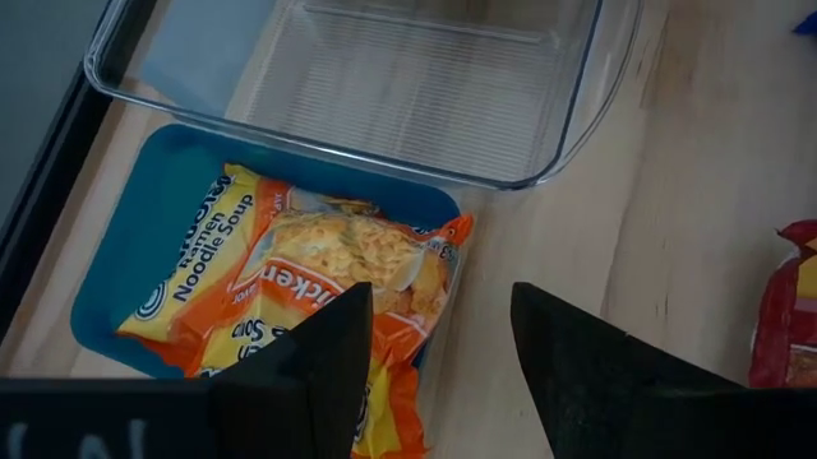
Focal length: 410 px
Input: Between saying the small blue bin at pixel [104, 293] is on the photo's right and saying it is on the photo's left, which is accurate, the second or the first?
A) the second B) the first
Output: A
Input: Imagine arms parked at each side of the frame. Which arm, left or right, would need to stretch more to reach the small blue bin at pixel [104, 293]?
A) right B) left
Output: A
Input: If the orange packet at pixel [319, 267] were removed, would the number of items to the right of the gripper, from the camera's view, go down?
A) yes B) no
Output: B
